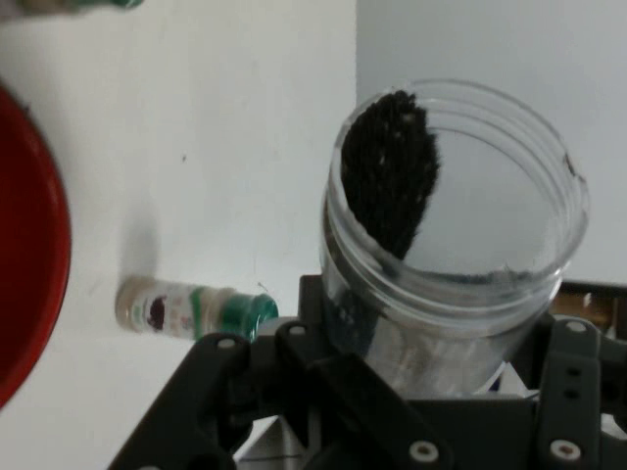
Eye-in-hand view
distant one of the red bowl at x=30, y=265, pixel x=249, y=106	pixel x=249, y=106
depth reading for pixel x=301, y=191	63cm
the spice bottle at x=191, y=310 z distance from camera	37cm
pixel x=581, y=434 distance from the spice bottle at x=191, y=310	30cm
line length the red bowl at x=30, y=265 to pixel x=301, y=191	38cm
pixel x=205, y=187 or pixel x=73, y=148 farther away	pixel x=205, y=187
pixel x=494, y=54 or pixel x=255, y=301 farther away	pixel x=494, y=54
